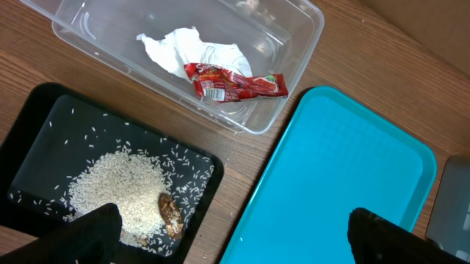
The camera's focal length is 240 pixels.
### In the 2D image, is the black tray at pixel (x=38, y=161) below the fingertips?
no

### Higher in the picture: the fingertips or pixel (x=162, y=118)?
pixel (x=162, y=118)

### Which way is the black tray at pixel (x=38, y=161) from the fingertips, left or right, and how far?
10.8 inches left

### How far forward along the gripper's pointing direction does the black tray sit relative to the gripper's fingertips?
approx. 8.1 inches

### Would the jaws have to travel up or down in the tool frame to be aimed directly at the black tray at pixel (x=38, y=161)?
down

